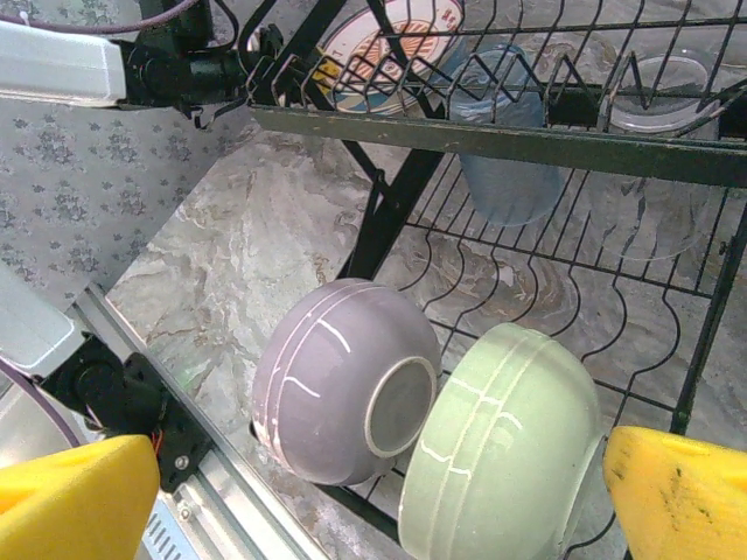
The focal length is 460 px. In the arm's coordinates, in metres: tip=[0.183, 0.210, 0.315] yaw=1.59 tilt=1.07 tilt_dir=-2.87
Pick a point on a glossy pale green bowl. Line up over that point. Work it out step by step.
Glossy pale green bowl: pixel (496, 478)
Where the gripper would land: (514, 516)
Gap right in the image: about -0.004 m
Gap up in the image: about 0.015 m
Image right, in the arm's axes = (cos(yaw), sin(yaw)) = (cos(1.59), sin(1.59)) = (-0.019, 1.000)
Image up, in the arm's axes = (-sin(yaw), cos(yaw)) = (-1.000, -0.019)
Move = gap right * image right + gap up * image up = -0.004 * (-0.019, 1.000) + 0.015 * (-1.000, -0.019) = (-0.015, -0.004) m
Goal = tip + move = (0.183, 0.210) + (-0.015, -0.004) = (0.168, 0.206) m
Length of the move = sqrt((-0.015)^2 + (-0.004)^2) = 0.016 m
Lined up before the move (within 0.02 m)? 0.016 < 0.02, so yes
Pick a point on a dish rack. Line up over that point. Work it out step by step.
Dish rack: pixel (639, 321)
Where the gripper would land: (514, 516)
Gap right in the image: about 0.098 m
Gap up in the image: about 0.146 m
Image right, in the arm's axes = (cos(yaw), sin(yaw)) = (cos(1.59), sin(1.59)) = (-0.019, 1.000)
Image up, in the arm's axes = (-sin(yaw), cos(yaw)) = (-1.000, -0.019)
Move = gap right * image right + gap up * image up = 0.098 * (-0.019, 1.000) + 0.146 * (-1.000, -0.019) = (-0.148, 0.095) m
Goal = tip + move = (0.183, 0.210) + (-0.148, 0.095) = (0.035, 0.305) m
Length of the move = sqrt((-0.148)^2 + 0.095^2) = 0.176 m
Lined up before the move (within 0.02 m)? 0.176 >= 0.02, so no
